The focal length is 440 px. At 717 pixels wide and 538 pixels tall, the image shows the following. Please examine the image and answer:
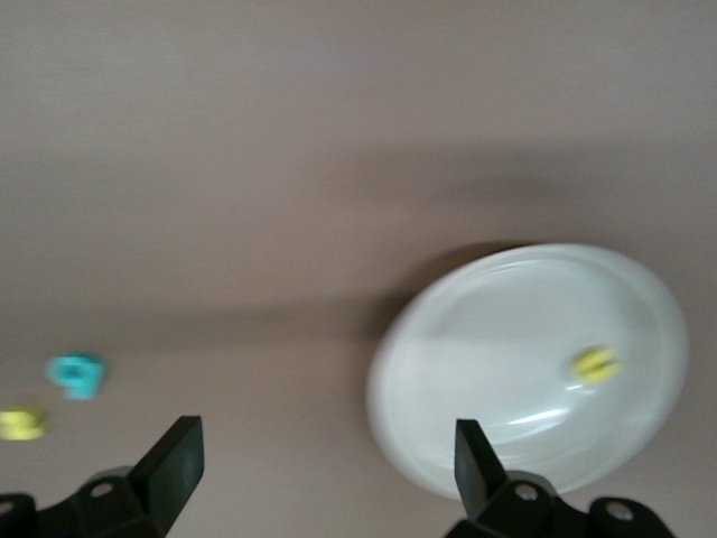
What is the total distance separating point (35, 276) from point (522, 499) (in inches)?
11.67

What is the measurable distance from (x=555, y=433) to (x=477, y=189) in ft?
0.623

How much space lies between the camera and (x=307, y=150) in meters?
0.247

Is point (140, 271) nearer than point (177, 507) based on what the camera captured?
No

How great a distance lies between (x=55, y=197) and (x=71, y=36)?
88mm

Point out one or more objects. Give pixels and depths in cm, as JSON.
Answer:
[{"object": "beige plate", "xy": [481, 336], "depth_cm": 28.5}]

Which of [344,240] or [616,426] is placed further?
[616,426]

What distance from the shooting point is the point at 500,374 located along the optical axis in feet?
0.973

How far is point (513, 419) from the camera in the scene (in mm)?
310

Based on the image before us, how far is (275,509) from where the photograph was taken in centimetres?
34.1

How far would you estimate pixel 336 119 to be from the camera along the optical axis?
241 millimetres

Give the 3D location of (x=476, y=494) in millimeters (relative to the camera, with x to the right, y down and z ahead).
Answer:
(32, 63, 120)

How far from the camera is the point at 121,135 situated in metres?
0.240

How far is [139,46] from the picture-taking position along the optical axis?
22.5 cm

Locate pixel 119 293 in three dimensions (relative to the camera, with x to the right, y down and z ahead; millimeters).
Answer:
(-153, 14, 273)

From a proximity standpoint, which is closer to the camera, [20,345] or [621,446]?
[20,345]

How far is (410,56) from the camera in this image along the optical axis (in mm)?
232

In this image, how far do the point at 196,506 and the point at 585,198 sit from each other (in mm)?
358
